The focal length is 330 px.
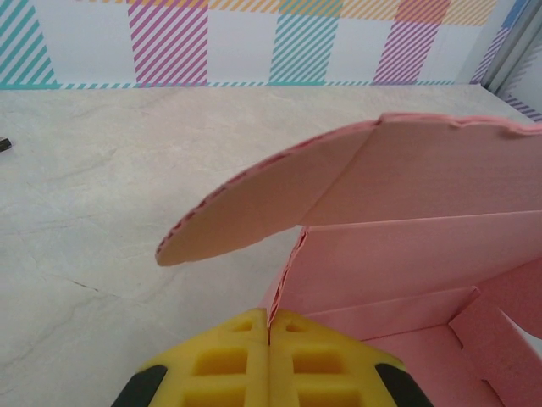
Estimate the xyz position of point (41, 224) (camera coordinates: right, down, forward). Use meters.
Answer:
(-0.159, 0.014, 0.233)

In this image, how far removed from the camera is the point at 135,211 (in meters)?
0.254

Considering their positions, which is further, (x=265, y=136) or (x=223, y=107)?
(x=223, y=107)

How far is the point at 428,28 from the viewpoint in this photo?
486mm

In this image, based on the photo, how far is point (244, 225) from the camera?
8.2 centimetres

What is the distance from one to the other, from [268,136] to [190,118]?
86 mm

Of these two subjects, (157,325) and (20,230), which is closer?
(157,325)

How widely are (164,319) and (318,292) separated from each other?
108 millimetres

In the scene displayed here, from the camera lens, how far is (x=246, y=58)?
42.9cm

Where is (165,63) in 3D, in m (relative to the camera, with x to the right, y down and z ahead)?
(-0.122, -0.171, 0.401)

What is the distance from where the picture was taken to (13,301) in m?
0.192

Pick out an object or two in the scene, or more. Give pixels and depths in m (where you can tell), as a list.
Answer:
- paper box [398, 255]: 0.123 m
- lid panel [440, 170]
- table [102, 213]: 0.248 m
- plaid wall [170, 43]: 0.387 m

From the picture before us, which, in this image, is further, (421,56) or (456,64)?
(456,64)

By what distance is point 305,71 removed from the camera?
1.540 feet

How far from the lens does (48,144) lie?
0.292m

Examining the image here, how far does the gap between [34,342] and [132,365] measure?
0.181 ft

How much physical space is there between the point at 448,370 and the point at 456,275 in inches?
3.13

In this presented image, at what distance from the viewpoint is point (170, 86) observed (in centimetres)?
39.4
